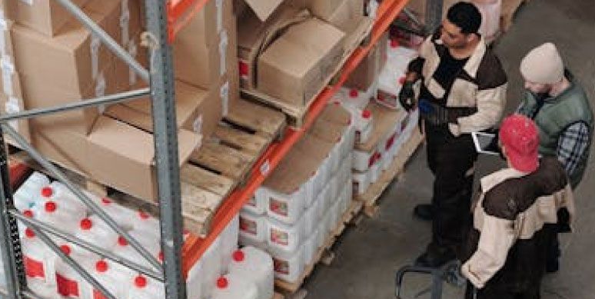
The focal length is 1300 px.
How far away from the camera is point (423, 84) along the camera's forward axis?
313 inches

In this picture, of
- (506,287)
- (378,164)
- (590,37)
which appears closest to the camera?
(506,287)

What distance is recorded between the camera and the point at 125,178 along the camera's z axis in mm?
6579

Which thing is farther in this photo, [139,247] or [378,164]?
[378,164]

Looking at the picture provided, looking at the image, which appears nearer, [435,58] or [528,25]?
[435,58]

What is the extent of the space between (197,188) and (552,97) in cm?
220

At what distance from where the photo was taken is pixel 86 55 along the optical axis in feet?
20.3

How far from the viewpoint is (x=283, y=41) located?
23.6 ft

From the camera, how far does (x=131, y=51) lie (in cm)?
660

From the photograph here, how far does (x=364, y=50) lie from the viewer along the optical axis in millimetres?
7913

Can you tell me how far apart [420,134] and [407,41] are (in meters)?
0.74

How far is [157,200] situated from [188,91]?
59cm

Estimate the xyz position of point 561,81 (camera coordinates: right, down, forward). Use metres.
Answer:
(1.53, -0.39, 7.48)

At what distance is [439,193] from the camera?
8328mm

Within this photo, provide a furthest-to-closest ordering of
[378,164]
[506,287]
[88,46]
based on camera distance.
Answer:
[378,164] → [506,287] → [88,46]

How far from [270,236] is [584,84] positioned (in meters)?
3.28

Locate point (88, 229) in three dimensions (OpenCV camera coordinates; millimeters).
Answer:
(-1191, 455, 7408)

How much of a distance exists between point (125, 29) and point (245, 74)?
90 centimetres

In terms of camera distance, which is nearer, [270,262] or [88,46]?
[88,46]

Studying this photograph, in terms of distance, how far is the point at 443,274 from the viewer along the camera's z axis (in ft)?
24.7

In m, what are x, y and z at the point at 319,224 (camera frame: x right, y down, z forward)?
(0.14, 0.48, 8.27)

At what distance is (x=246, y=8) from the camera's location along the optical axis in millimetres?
7140

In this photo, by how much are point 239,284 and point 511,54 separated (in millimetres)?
3588
